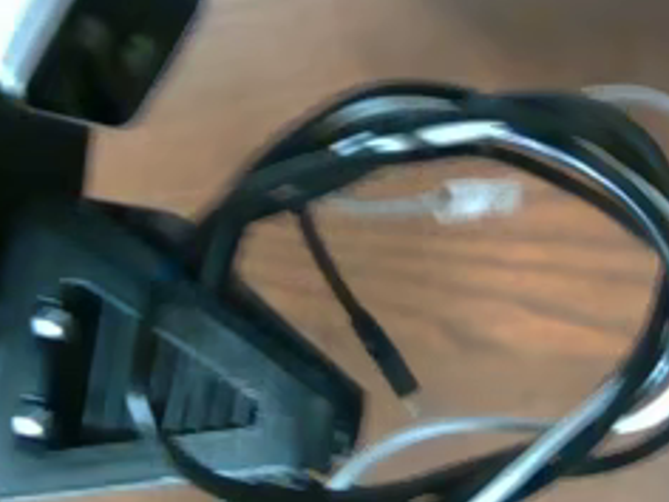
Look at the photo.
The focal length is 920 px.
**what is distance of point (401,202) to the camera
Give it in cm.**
42.6 cm.

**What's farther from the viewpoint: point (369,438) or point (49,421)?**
Point (369,438).

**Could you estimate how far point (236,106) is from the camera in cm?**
54.7 cm.

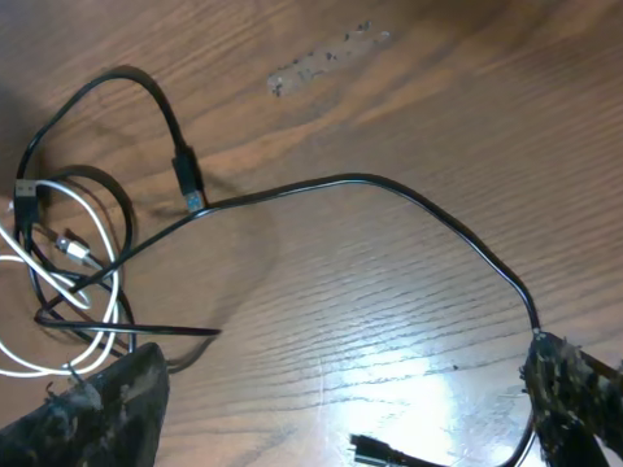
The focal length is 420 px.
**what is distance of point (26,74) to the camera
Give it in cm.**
33.7 cm.

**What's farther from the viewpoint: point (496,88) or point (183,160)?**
Point (183,160).

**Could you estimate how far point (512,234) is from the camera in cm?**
23.6 cm.

